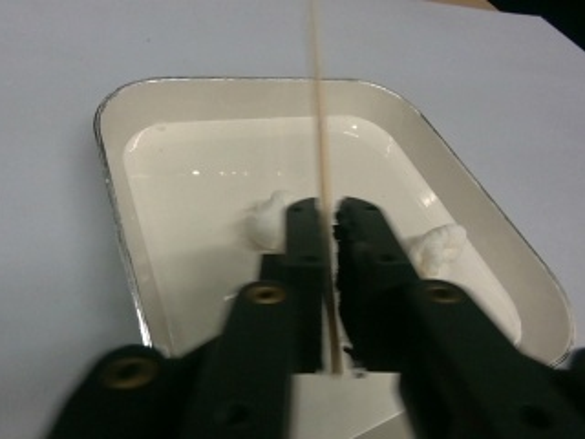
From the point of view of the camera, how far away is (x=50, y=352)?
105 mm

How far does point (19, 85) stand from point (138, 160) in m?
0.061

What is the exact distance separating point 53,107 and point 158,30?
0.081 m

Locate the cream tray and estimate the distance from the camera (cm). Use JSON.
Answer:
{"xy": [117, 211], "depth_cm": 11.7}

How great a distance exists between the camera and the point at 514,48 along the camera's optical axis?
0.358 meters

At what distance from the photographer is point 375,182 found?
18.5 centimetres

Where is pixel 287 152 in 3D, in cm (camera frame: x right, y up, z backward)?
(-0.2, 3.0, -17.9)

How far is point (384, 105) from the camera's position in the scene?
20.6cm

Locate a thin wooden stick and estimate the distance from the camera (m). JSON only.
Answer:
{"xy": [319, 110], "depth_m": 0.198}

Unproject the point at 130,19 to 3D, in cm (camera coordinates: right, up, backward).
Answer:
(-8.6, 10.6, -20.9)

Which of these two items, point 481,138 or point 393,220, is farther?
point 481,138

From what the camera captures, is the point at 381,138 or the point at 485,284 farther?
the point at 381,138

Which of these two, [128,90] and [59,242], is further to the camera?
[128,90]

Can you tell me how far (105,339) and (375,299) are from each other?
8.1cm

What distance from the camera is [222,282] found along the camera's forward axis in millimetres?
131

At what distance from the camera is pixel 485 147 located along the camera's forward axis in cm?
23.8

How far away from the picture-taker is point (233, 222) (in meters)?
0.147

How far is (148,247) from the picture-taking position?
13.1 cm

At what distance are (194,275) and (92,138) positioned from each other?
7.2cm
